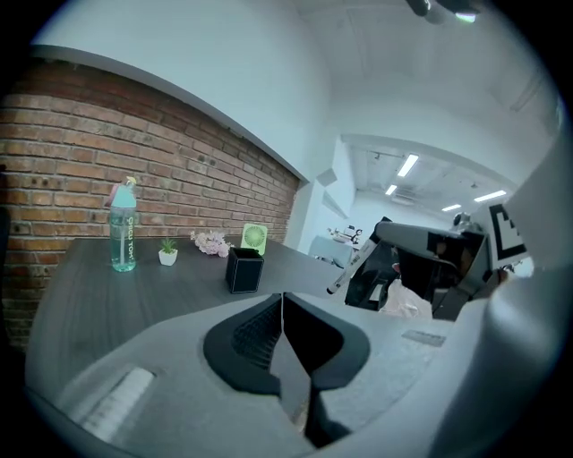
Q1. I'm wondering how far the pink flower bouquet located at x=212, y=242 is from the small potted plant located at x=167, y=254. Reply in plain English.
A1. They're about 0.207 metres apart.

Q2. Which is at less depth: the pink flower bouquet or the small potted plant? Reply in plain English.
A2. Going with the small potted plant.

